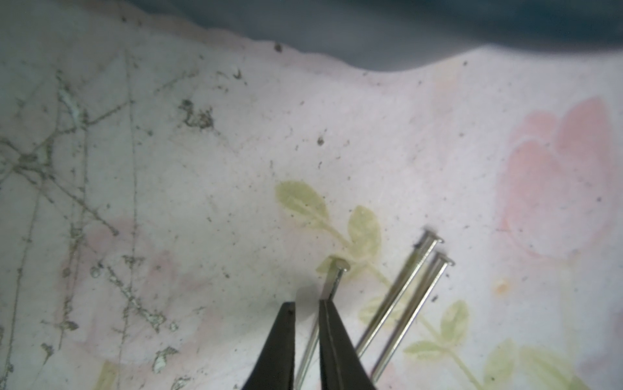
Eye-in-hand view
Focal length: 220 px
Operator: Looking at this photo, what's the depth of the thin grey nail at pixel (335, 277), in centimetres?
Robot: Depth: 10 centimetres.
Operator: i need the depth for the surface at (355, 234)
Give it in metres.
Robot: It's about 0.10 metres away.
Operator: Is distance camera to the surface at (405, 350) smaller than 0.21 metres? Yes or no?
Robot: yes
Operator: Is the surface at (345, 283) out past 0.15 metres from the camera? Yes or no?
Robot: no
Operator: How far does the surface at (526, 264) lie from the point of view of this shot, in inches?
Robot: Depth: 4 inches.
